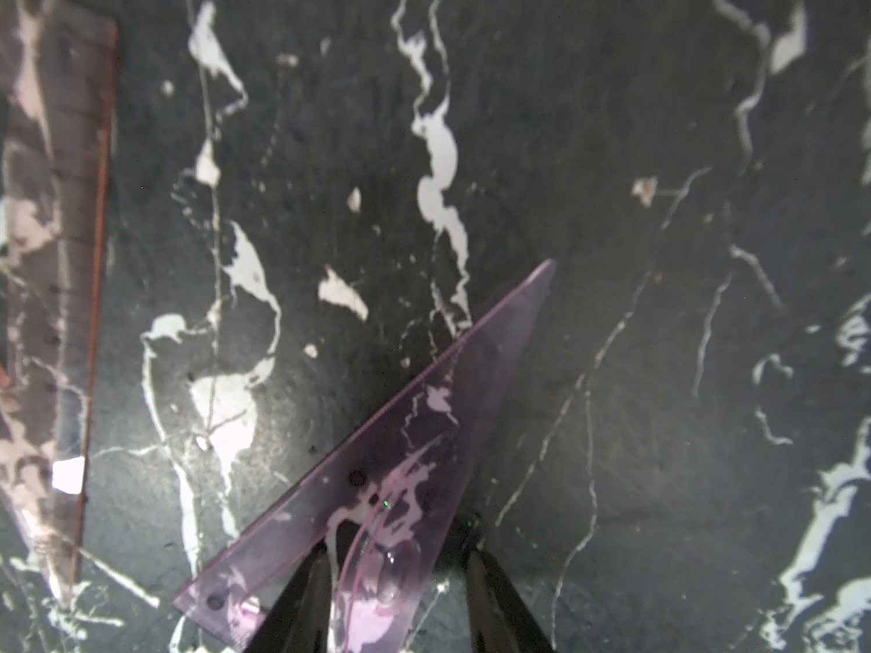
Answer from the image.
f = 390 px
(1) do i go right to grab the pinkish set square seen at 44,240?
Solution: No
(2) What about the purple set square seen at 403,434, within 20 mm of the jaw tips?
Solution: No
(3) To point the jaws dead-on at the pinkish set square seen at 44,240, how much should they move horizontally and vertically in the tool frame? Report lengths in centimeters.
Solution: 6.8 cm left and 7.3 cm up
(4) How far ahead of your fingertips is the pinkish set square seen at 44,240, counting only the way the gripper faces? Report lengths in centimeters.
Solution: About 1.1 cm
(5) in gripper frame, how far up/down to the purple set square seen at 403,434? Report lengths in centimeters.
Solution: 3.4 cm up
